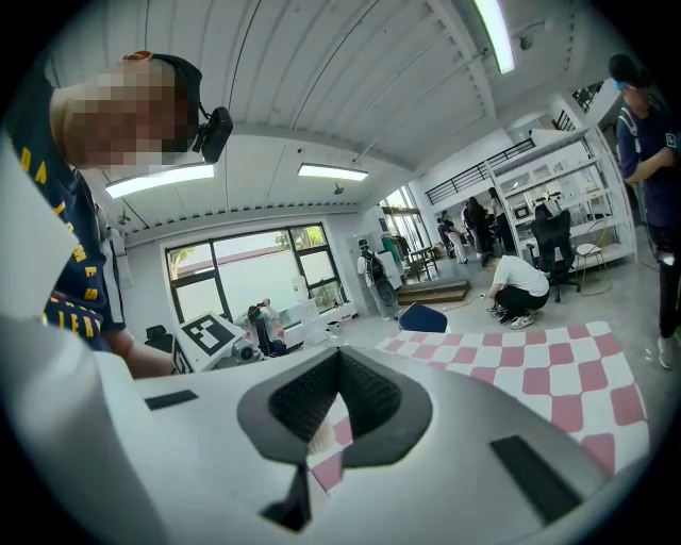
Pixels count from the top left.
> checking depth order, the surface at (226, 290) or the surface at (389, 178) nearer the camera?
surface at (226, 290)
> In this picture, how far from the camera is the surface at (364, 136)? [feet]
6.4
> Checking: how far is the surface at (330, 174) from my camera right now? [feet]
6.8
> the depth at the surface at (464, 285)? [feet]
8.5
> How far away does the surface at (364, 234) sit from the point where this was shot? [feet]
14.4
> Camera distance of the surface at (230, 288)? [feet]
9.1
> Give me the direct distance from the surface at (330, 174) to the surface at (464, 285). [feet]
9.9
